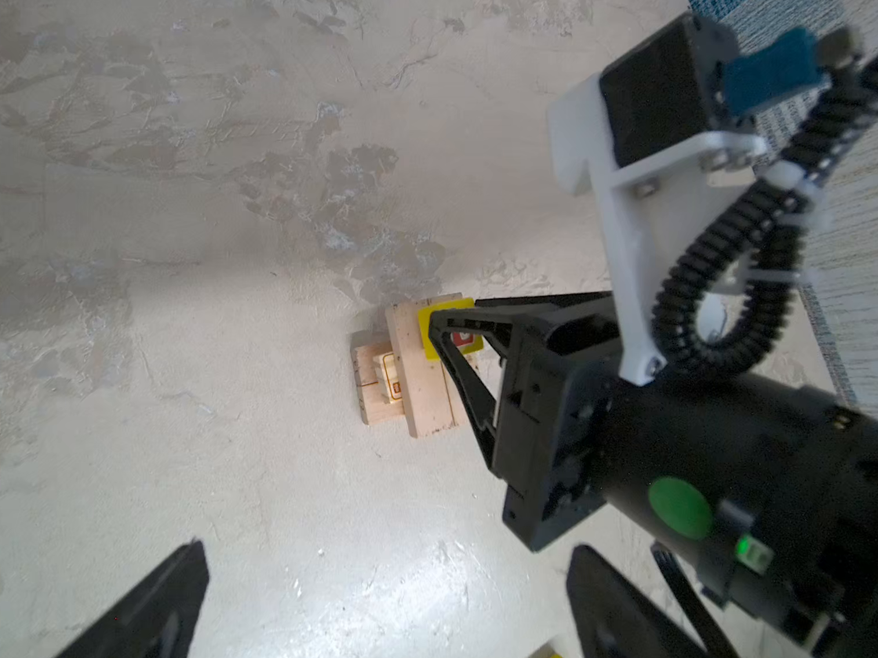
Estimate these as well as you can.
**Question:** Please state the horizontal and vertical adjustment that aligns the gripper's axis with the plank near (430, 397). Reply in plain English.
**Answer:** You'd move 2.8 cm right and 6.2 cm down.

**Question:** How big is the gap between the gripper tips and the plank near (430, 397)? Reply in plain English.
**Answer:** The plank near (430, 397) is 14.1 cm away.

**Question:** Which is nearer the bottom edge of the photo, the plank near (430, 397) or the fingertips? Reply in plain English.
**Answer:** The fingertips are nearer the bottom of the photo than the plank near (430, 397).

